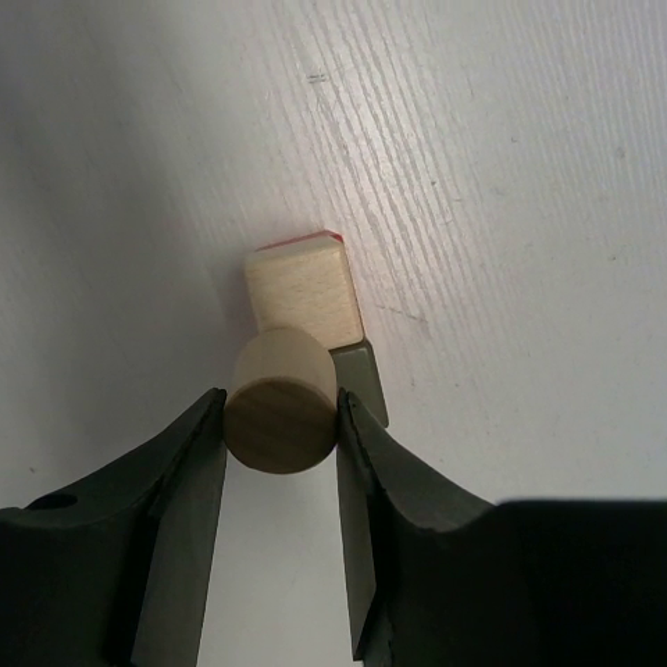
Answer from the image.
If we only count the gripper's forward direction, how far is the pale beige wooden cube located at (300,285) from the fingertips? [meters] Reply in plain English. The approach depth from the fingertips to the pale beige wooden cube located at (300,285) is about 0.028 meters.
